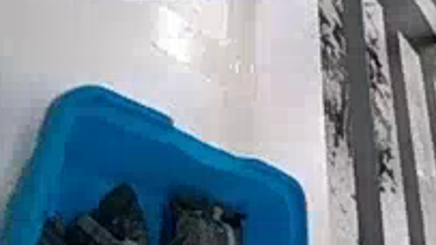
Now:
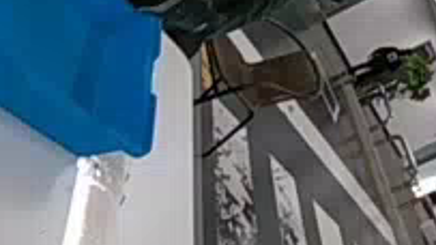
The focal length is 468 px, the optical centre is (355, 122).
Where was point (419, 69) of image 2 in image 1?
out of view
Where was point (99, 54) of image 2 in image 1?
out of view
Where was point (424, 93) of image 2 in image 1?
out of view
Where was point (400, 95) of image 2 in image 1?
out of view
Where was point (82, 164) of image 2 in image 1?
out of view
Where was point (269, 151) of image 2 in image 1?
out of view
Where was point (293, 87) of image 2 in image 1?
out of view
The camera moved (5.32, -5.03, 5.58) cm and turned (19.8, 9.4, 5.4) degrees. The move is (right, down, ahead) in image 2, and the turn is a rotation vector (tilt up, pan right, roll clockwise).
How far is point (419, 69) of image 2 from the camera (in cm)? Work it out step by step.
Same point in image 1: out of view, so can't triangulate
Estimated depth: about 792.2 cm
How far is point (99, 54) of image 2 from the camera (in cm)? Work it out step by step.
Same point in image 1: out of view, so can't triangulate
Estimated depth: about 65.3 cm
